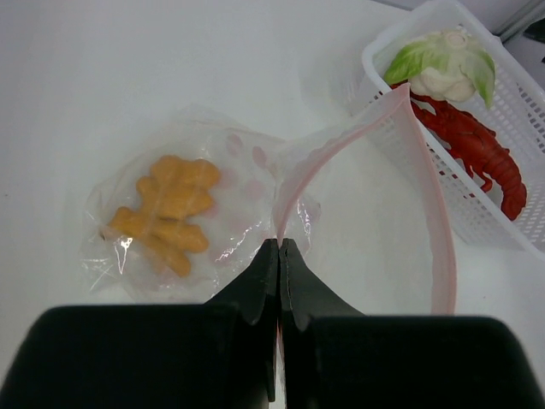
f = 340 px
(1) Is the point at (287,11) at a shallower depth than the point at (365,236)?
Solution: No
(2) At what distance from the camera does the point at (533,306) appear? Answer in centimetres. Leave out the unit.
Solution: 48.9
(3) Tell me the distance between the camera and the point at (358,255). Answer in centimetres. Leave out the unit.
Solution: 42.0
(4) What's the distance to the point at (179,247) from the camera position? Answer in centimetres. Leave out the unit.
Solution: 34.8
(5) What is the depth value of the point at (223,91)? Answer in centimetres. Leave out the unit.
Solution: 43.5
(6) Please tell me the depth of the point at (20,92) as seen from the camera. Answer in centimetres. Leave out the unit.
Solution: 35.3
